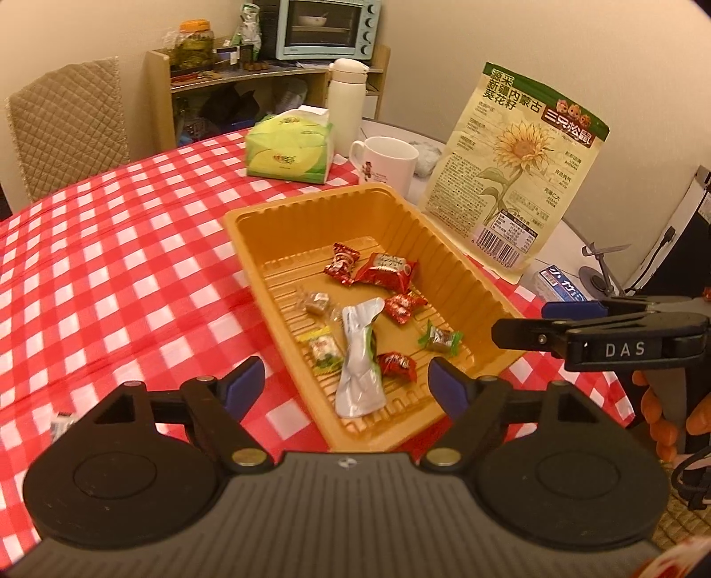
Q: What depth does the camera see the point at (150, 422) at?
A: 66 mm
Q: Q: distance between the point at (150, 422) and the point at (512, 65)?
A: 1193 mm
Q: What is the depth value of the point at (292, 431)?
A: 253 mm
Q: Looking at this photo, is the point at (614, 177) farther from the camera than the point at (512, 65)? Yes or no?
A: No
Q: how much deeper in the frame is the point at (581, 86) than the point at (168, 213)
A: 235 mm
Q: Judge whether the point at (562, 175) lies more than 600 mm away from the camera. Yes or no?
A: No
